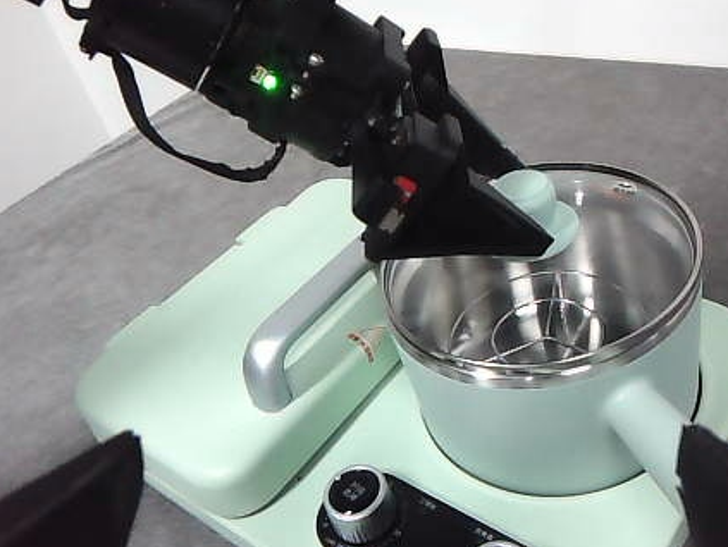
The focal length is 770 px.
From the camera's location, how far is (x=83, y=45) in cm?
31.5

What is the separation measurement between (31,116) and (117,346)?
972 mm

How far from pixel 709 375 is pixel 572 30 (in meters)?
0.530

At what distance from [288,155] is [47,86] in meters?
0.702

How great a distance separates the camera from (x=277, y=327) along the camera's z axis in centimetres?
41.9

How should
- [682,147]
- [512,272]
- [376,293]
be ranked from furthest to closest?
1. [682,147]
2. [376,293]
3. [512,272]

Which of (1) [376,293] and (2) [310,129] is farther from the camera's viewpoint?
(1) [376,293]

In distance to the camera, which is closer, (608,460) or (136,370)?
(608,460)

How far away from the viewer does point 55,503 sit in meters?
0.100

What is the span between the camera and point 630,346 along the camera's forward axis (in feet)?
1.053

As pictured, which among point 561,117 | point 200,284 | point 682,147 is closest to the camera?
point 200,284

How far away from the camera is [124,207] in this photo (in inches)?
33.21

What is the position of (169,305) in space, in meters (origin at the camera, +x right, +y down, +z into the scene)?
(-0.130, 0.021, 0.529)

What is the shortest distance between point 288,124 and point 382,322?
0.563 feet

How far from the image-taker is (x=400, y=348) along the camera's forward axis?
1.218 feet

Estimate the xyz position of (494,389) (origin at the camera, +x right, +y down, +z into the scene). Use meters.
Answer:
(0.057, 0.050, 0.333)

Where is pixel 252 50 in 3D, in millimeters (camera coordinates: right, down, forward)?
(-43, -87, 306)

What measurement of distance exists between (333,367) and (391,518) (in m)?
0.094

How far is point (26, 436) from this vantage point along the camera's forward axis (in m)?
0.598

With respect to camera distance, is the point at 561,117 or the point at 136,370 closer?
the point at 136,370

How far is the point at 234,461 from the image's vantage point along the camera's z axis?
40.8cm

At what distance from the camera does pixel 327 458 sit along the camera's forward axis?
43.1 cm

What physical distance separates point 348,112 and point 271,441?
18.6 cm
